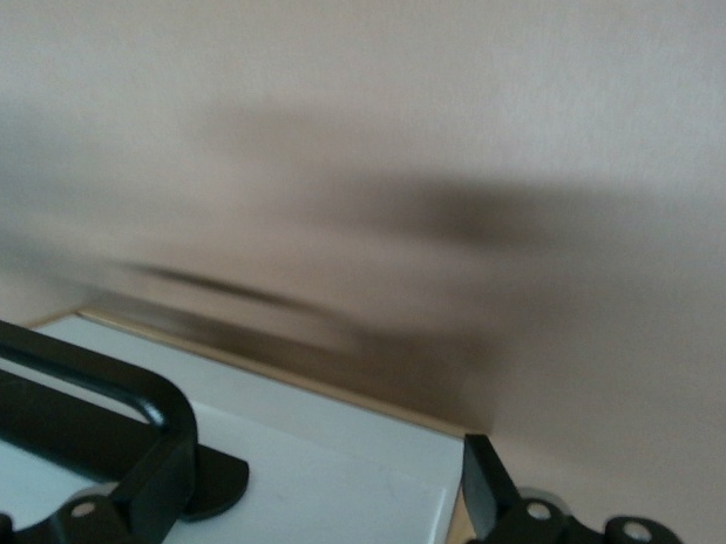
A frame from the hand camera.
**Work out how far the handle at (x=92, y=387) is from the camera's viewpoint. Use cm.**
The depth is 17 cm.

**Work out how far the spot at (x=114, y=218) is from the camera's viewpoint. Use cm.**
The depth is 34 cm.

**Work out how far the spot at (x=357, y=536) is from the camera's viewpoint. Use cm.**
The depth is 19 cm.

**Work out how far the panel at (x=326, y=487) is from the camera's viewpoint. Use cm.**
The depth is 22 cm.

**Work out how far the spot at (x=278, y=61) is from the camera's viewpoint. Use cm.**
The depth is 26 cm.

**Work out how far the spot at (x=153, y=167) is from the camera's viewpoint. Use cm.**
The depth is 32 cm.

